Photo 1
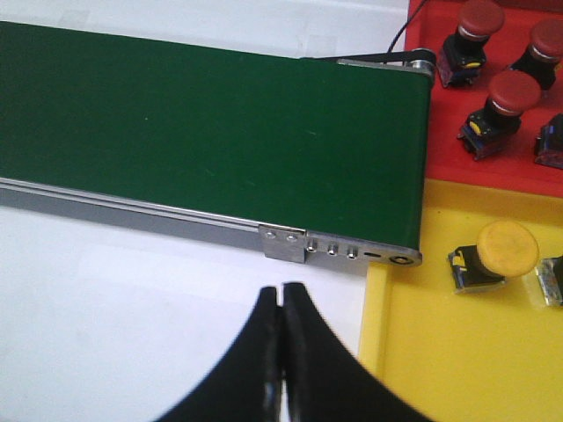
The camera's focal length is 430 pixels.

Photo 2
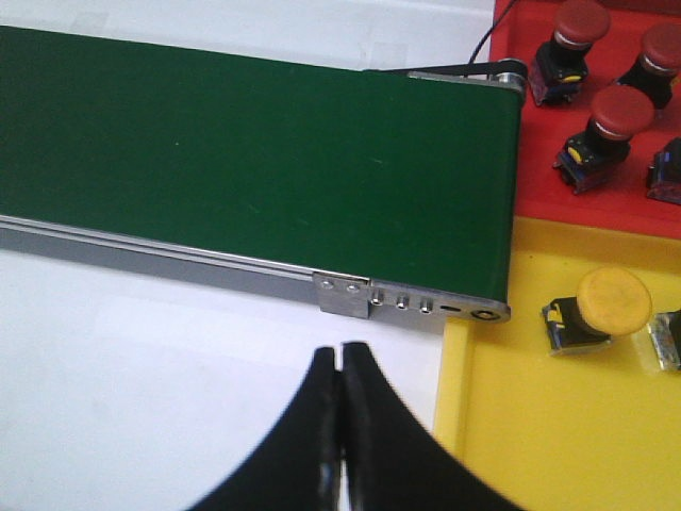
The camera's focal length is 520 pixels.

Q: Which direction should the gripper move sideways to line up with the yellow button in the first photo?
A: right
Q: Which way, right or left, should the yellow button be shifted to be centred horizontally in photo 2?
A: left
